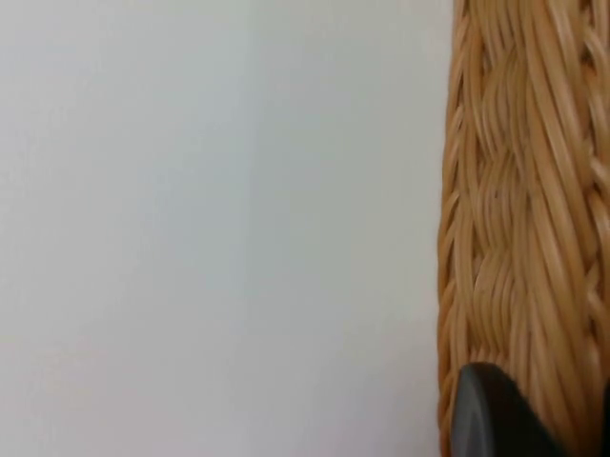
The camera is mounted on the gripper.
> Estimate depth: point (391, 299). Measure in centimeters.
The distance from the camera to point (391, 299) is 16.8 cm.
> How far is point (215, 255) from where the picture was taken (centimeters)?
The camera is separated from point (215, 255) by 14.9 cm.
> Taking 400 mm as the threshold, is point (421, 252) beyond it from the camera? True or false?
False
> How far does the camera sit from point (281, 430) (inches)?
Point (281, 430) has a depth from the camera of 6.0 in.
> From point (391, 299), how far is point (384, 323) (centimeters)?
The distance of point (391, 299) from point (384, 323) is about 0.7 cm.
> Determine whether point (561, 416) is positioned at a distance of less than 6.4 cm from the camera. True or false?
False
